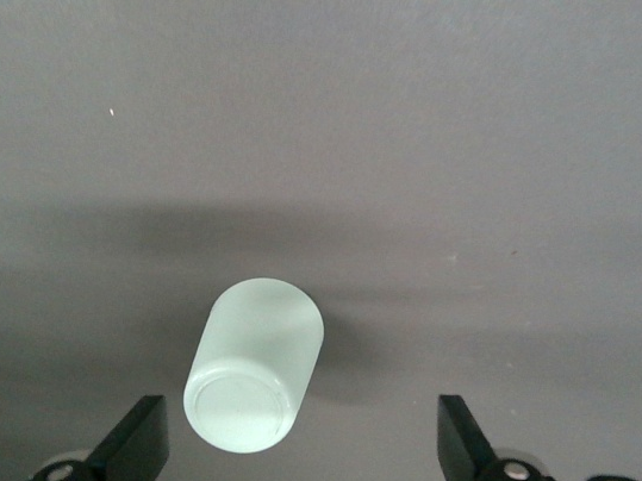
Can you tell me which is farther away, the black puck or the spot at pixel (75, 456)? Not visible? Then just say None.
None
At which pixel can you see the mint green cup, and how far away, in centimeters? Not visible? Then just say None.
(254, 366), 20.3 cm
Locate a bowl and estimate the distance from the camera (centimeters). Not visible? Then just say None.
None
